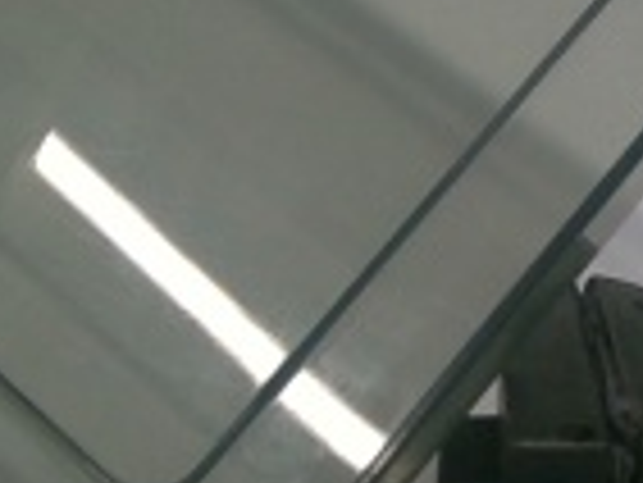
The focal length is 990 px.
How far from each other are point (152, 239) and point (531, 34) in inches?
2.80

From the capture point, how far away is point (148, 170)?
5.98 inches

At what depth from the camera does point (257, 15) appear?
0.552 ft

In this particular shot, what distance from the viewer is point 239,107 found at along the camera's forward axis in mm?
158

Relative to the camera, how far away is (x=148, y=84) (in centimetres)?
16.1

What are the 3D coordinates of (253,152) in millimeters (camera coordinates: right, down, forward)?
(-9, -13, 153)

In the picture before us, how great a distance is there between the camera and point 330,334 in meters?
0.13

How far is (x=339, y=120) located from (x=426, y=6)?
0.095ft

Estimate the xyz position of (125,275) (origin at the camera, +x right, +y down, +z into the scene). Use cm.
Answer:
(-2.6, 0.5, 14.3)

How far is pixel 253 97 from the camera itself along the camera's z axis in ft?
0.52

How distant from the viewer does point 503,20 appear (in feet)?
0.55

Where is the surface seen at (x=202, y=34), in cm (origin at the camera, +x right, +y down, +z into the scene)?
(-1.8, -3.3, 16.6)

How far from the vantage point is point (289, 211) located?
147mm

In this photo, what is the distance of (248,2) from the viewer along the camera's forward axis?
170 mm

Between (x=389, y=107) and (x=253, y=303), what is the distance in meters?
0.04

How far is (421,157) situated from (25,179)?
57 millimetres
